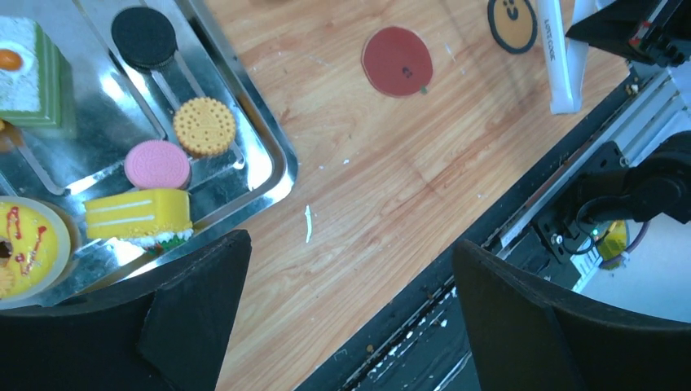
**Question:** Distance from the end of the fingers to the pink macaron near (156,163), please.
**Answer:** 20.4 cm

